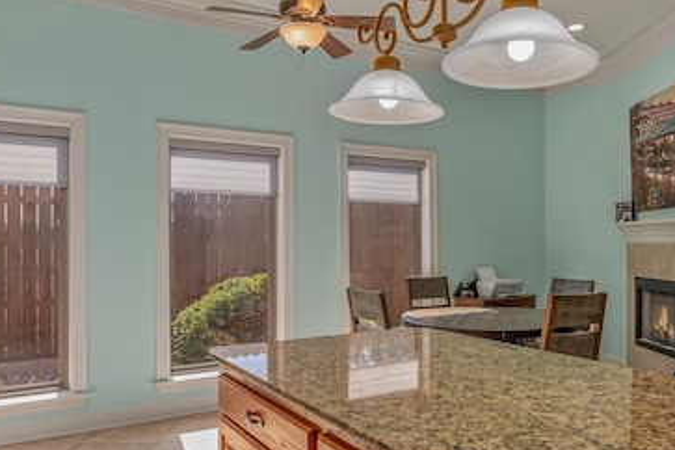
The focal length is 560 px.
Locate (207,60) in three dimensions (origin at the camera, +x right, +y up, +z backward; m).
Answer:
(-0.91, 1.18, -4.17)

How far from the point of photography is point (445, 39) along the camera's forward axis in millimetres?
1960

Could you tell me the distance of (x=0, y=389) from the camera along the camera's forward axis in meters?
3.73

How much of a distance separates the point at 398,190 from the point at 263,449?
365cm

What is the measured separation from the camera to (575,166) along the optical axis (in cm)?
521

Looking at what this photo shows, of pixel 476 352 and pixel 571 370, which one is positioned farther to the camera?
pixel 476 352

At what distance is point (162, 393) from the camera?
13.1 ft

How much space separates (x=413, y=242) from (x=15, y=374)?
10.3 feet

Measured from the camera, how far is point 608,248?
4.82 metres

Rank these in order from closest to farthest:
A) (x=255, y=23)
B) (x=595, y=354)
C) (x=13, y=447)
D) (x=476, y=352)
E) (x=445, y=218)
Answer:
(x=476, y=352)
(x=595, y=354)
(x=13, y=447)
(x=255, y=23)
(x=445, y=218)

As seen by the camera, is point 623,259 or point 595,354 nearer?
point 595,354

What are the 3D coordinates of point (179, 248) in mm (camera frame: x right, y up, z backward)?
(-1128, -176, -4185)

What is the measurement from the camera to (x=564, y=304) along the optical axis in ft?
8.87

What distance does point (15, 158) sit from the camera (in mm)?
3732

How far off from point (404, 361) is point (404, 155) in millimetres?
3417

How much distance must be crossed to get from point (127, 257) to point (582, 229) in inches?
156

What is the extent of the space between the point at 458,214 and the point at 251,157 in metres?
1.97

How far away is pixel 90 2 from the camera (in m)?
3.86

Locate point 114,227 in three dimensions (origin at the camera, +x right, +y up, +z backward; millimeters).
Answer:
(-1462, -26, -3876)

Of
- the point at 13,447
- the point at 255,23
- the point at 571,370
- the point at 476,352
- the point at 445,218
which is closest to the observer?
the point at 571,370

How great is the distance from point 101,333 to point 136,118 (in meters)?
1.46

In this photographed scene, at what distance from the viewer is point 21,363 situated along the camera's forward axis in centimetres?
380

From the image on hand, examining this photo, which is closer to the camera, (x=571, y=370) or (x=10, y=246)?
(x=571, y=370)
